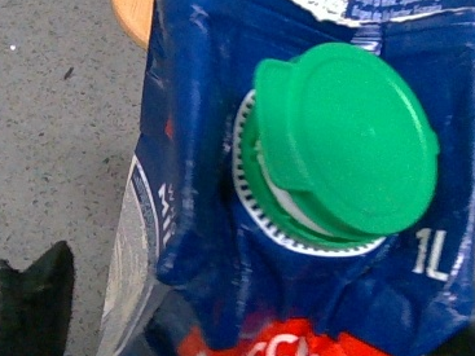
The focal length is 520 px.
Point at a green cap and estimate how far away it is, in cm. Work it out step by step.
Pixel: (339, 150)
Endpoints: (311, 48), (363, 242)
Size in the image = √((363 − 311)² + (242 − 48)²) = 201 px
True size ≈ 2.9 cm
Distance from the camera = focal length × true size / size in the image = 520 × 2.9 / 201 = 7.5 cm
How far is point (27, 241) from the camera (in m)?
0.26
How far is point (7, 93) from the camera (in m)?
0.31
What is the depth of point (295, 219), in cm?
7.2
